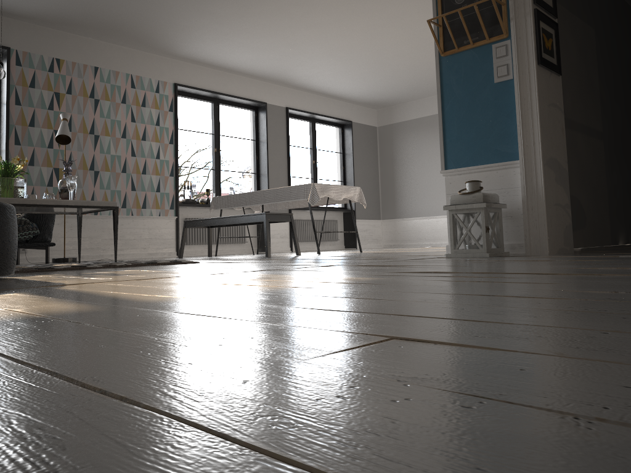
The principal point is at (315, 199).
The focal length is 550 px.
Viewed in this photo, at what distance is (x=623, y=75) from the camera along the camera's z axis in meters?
6.41

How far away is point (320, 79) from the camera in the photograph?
9577mm

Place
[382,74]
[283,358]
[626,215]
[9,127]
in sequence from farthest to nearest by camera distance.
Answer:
1. [382,74]
2. [9,127]
3. [626,215]
4. [283,358]

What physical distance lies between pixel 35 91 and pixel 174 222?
254 centimetres

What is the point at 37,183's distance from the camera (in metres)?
6.75

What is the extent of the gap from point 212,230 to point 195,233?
0.35 metres

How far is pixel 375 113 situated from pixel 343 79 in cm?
238

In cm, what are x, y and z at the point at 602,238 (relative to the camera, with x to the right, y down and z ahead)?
(282, 39, 536)

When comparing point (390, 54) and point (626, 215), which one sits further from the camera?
point (390, 54)

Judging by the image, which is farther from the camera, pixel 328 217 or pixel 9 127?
pixel 328 217

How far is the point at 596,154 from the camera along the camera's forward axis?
5442 mm

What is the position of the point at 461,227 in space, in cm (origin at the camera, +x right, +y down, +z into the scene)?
(90, 18, 337)

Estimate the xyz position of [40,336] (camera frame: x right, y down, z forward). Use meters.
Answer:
(-0.35, 0.18, 0.70)

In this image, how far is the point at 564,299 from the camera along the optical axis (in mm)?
941

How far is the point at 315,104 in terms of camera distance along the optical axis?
34.4 feet

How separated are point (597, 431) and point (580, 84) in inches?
223

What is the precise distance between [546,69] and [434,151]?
740 centimetres

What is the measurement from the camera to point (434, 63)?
8.88 m

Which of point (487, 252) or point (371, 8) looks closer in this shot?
point (487, 252)

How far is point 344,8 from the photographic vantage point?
22.1 feet

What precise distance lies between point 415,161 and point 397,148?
0.55m

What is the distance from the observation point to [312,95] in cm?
1046

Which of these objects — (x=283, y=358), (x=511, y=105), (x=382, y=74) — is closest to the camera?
(x=283, y=358)
